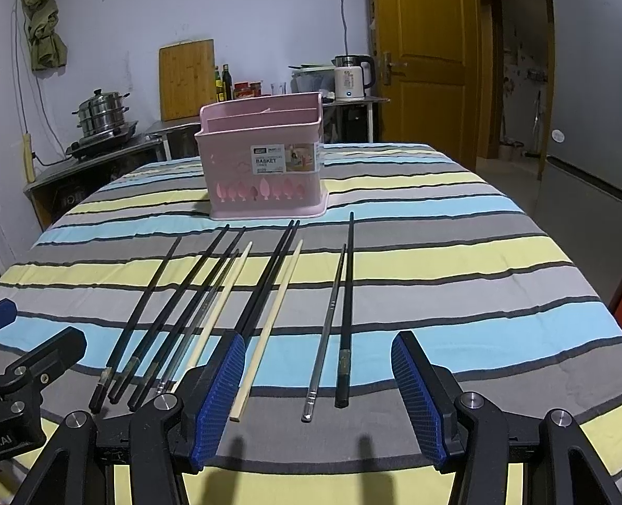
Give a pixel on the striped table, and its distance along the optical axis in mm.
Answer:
[422, 268], 268 mm

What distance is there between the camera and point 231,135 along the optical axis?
330 millimetres

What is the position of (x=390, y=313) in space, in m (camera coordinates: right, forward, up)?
(0.058, 0.225, -0.044)

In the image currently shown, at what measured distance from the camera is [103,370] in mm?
188

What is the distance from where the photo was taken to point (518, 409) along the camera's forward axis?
0.461 ft

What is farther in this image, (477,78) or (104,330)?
(477,78)

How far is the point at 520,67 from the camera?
2.719 metres

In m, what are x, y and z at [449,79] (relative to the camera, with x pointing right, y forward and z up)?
(0.847, 1.638, 1.071)

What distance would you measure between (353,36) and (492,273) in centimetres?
197.2

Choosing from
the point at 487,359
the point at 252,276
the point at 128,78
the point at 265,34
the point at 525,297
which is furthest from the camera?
the point at 265,34

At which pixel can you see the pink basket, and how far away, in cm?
(266,169), 35.0 cm

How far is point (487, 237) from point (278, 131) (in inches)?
9.68

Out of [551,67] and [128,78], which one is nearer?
[128,78]

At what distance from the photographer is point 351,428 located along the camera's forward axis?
0.152 meters

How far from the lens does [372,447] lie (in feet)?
0.460

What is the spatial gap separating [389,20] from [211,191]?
5.345 ft

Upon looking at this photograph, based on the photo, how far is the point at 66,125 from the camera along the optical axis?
132.0 centimetres

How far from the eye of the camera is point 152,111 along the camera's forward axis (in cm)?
150.9

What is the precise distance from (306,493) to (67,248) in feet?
1.440
